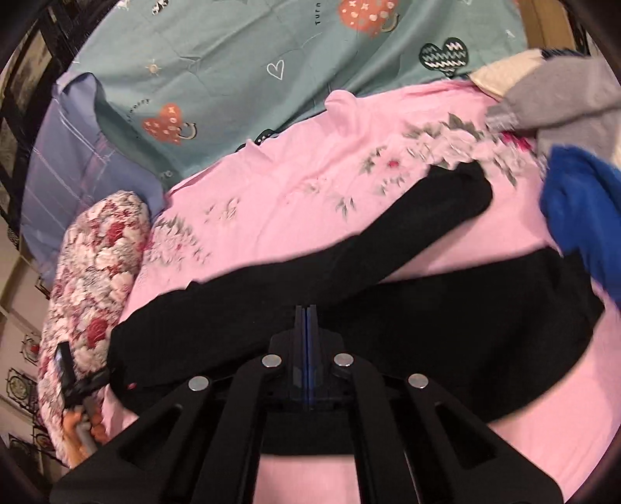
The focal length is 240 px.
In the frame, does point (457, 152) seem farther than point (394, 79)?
No

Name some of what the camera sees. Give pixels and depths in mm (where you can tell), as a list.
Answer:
- bright blue garment (582, 217)
- blue-purple pillow (70, 163)
- black pants (388, 310): 225 mm

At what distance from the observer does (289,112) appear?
1.635 feet

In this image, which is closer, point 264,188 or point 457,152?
point 457,152

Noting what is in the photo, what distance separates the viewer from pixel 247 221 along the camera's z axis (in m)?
0.41

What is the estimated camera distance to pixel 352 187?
1.151ft

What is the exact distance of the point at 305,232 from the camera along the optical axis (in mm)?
343

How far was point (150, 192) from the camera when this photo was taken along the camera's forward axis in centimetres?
59.3

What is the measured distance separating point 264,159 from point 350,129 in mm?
201

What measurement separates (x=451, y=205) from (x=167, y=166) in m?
0.78

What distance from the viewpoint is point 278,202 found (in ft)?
1.32

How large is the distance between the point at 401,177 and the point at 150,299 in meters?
0.55

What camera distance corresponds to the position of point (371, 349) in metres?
0.21

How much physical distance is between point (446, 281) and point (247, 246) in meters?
0.30

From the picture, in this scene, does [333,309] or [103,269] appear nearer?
[333,309]

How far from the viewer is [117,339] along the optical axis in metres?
0.36

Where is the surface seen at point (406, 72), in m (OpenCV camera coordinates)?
(0.238, -0.437, 0.421)

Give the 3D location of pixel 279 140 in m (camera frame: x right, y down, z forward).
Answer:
(-0.067, -0.262, 0.510)
